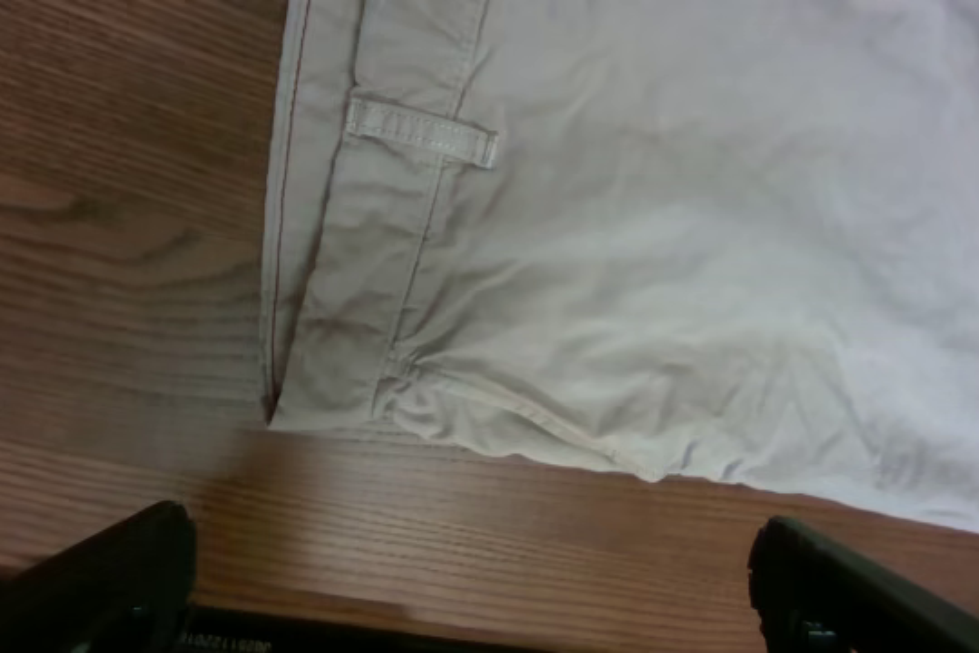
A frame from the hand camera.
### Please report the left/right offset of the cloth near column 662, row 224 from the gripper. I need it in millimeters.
right 77 millimeters

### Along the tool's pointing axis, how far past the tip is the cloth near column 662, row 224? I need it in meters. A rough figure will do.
0.17 meters

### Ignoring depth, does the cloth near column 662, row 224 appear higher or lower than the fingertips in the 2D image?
higher

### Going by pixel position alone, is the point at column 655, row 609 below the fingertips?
yes

